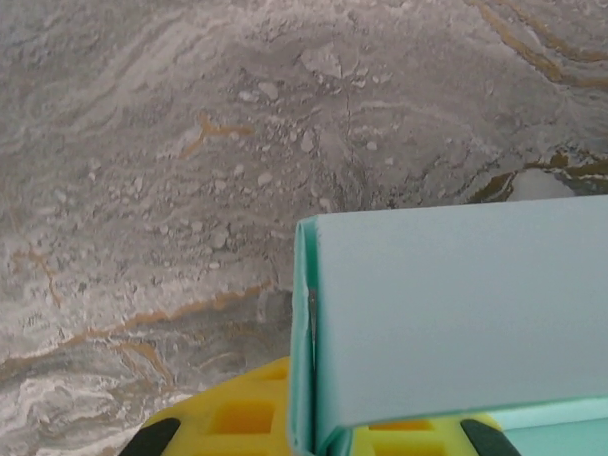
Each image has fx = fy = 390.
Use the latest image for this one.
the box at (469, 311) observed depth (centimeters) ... 5.9
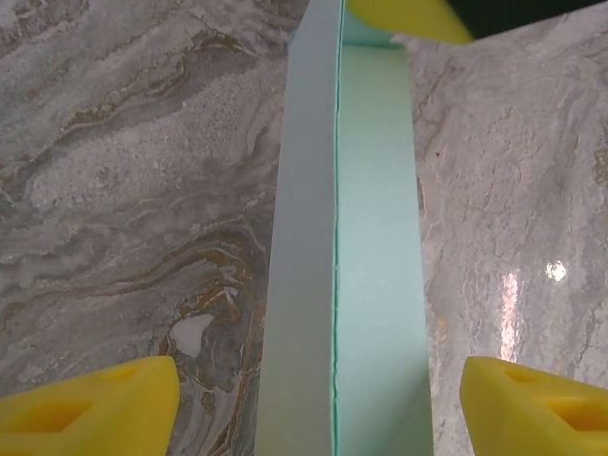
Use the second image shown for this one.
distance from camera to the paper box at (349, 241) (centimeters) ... 10.6
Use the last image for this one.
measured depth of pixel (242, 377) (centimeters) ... 18.9
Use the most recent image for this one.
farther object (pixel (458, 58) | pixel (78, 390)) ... pixel (458, 58)
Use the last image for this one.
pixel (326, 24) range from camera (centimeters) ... 11.8
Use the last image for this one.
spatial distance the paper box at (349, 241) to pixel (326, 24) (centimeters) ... 6.6
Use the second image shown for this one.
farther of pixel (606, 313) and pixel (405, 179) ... pixel (606, 313)
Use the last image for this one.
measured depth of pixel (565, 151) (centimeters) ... 24.5
